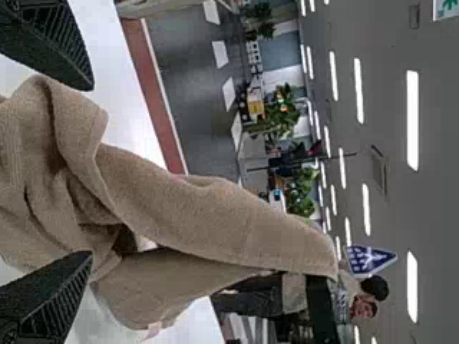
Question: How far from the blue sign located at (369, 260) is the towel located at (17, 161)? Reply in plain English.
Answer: Just about 362 cm.

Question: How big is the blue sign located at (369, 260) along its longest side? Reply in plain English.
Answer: Estimated 47 cm.

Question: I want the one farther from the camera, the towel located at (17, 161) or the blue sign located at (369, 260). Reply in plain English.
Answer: I'd go with the blue sign.

